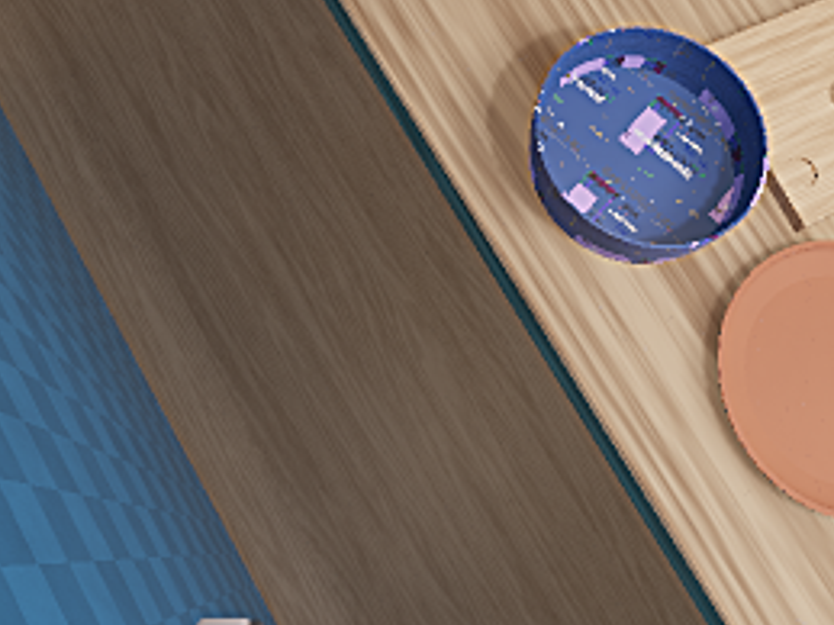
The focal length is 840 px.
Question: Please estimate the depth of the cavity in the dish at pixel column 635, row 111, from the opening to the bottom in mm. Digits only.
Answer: 33

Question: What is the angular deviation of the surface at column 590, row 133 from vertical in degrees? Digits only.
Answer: 90

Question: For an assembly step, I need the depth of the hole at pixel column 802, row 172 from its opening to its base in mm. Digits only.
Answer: 3

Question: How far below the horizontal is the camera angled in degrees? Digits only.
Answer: 74

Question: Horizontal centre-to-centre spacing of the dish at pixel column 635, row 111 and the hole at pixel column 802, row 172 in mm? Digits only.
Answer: 102

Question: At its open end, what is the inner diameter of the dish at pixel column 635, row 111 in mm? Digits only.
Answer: 129

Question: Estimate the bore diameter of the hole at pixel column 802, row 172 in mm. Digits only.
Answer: 19

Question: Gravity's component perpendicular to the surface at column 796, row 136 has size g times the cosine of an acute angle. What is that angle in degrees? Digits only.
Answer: 0

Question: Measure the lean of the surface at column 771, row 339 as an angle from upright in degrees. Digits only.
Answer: 90

